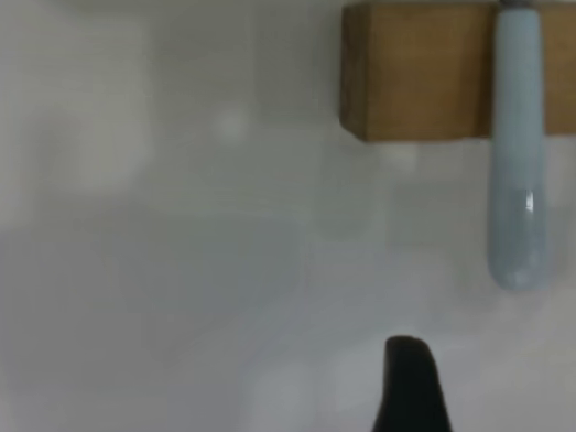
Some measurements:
1. Between the surface at (399,380) and the surface at (76,103), which is further from where the shot was taken?
the surface at (76,103)
2. Which one is closer up, the surface at (337,282) or the surface at (574,122)?
the surface at (574,122)
3. Checking: how far is the surface at (225,202) from my camera right now?
204 mm
4. I'm wondering how far the surface at (76,103) is from the surface at (225,202).
50 mm
